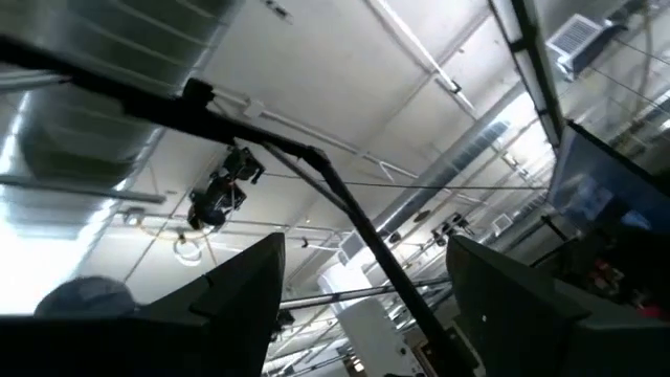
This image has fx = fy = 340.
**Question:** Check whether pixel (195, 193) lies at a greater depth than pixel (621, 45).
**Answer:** no

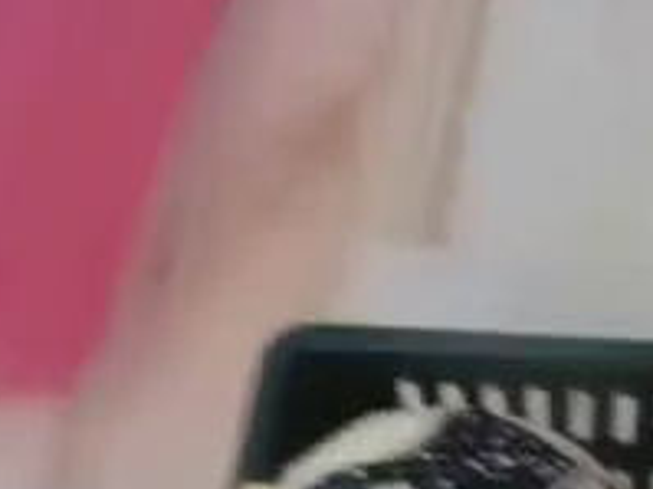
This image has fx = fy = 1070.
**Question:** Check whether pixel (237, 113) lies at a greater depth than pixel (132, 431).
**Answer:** yes

